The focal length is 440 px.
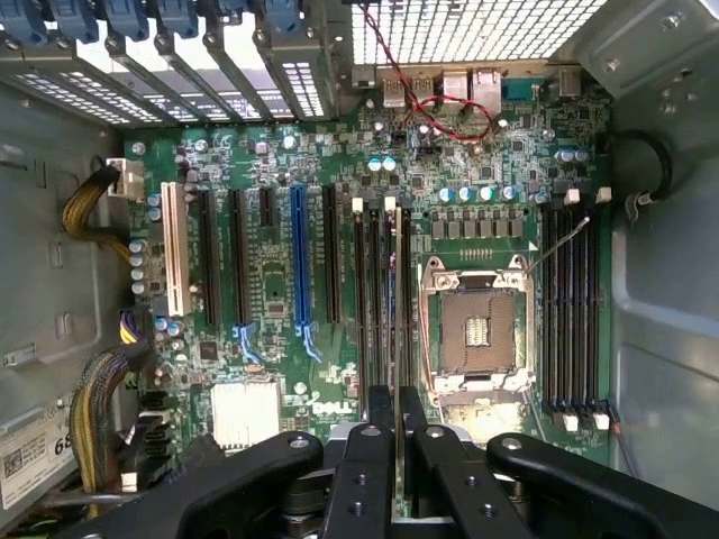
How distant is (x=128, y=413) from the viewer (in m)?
0.30

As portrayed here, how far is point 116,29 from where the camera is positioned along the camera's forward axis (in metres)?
0.17

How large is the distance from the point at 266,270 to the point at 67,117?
144 mm

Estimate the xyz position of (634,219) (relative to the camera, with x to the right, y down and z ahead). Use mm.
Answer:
(172, -35, 274)

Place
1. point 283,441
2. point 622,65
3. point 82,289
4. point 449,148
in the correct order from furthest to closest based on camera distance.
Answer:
point 449,148, point 82,289, point 622,65, point 283,441

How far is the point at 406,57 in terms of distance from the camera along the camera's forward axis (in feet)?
0.80

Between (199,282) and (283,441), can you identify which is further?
(199,282)

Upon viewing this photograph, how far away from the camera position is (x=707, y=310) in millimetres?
214

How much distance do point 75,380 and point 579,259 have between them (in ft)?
1.04

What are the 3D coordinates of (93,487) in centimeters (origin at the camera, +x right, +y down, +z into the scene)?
(-13.8, 11.1, 22.7)

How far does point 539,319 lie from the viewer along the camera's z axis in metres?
0.30

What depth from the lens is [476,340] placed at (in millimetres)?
298

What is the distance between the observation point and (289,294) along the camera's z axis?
0.981 ft

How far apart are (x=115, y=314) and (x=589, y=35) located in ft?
1.04

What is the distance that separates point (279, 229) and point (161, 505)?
230mm

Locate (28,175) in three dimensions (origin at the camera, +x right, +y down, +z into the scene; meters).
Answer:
(-0.165, -0.050, 0.219)

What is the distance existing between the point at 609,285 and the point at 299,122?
0.23 m

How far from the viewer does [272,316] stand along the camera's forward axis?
0.30 m

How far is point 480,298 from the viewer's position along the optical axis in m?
0.30

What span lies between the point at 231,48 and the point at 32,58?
0.270 feet

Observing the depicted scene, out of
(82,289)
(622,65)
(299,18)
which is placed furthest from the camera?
(82,289)

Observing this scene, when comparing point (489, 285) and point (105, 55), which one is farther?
point (489, 285)
